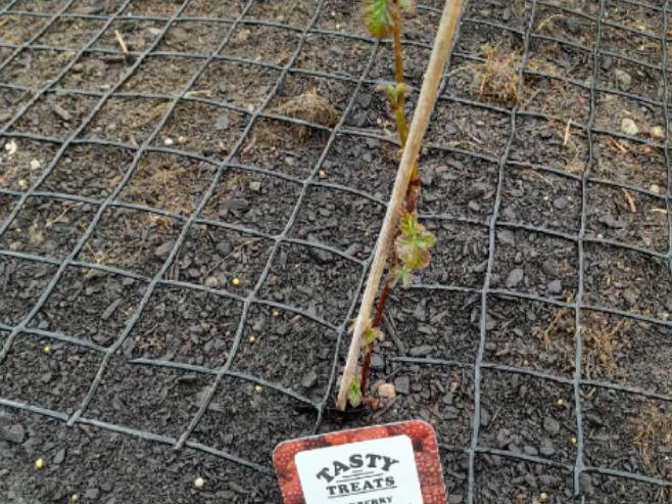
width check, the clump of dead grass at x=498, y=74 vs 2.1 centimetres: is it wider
yep
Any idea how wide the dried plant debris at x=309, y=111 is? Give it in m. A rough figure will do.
0.05
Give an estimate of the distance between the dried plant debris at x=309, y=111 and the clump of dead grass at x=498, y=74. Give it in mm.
174
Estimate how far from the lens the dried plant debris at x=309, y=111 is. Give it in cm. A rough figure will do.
109
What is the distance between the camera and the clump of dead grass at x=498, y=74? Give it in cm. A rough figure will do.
113
